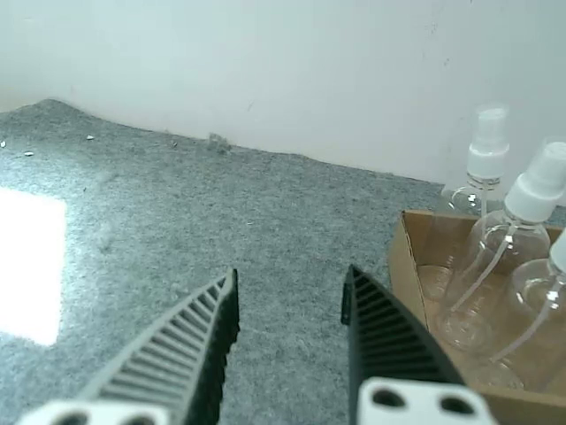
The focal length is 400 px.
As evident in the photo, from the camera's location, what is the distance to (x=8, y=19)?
1.605 ft

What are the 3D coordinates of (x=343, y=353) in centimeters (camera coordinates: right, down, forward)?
(4.1, 9.3, 26.7)

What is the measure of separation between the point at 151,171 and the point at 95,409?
1.294 ft

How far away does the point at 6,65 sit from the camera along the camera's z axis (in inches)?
20.79

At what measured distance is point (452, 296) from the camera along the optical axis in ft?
0.949

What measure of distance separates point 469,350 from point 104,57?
19.45 inches

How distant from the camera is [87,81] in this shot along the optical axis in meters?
0.512

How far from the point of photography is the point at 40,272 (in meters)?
0.306

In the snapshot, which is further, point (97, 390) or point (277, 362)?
point (277, 362)

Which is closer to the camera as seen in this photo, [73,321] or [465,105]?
[73,321]

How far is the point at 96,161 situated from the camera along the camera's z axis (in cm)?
44.6

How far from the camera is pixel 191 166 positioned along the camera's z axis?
0.455 meters

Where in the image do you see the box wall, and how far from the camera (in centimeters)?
[400, 257], 30.5 centimeters

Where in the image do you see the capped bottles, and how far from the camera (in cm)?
[495, 257], 23.6 cm

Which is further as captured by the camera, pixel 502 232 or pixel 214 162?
pixel 214 162

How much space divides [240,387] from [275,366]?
2.6 cm

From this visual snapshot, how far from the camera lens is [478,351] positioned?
276mm

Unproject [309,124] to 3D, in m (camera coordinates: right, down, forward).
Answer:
(0.031, -0.106, 0.469)

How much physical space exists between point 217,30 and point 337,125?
0.167 metres
